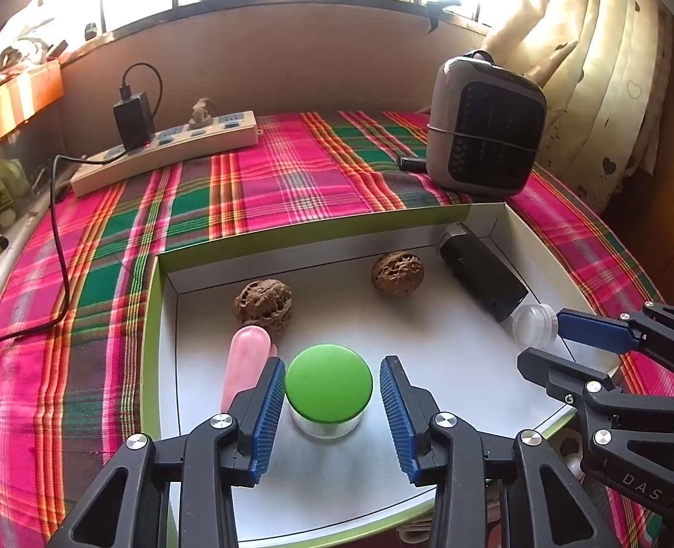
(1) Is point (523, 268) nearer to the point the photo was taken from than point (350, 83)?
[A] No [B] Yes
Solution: [B] Yes
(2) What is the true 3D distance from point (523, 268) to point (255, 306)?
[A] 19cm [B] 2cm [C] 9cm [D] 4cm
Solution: [A] 19cm
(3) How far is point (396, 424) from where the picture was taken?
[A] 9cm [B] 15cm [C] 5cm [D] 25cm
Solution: [A] 9cm
